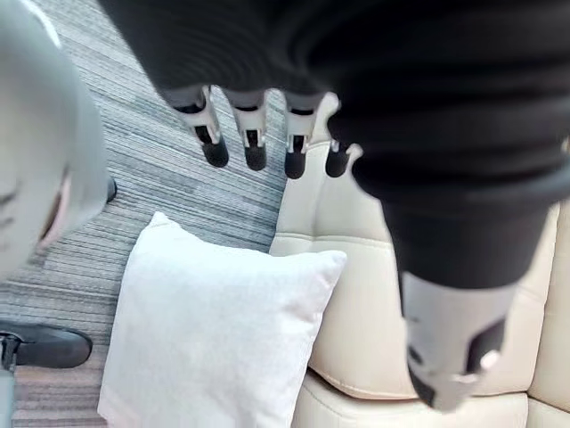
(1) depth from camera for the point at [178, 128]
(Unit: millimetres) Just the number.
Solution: 541
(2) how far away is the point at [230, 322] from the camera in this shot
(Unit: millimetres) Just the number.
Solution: 315
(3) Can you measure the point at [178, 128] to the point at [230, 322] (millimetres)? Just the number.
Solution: 410
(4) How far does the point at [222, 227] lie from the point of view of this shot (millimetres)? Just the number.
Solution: 576
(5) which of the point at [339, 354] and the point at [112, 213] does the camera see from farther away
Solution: point at [112, 213]
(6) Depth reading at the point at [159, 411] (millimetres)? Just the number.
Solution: 339
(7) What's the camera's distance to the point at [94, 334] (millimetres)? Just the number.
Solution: 467
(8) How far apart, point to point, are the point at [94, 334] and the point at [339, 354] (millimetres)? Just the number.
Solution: 426
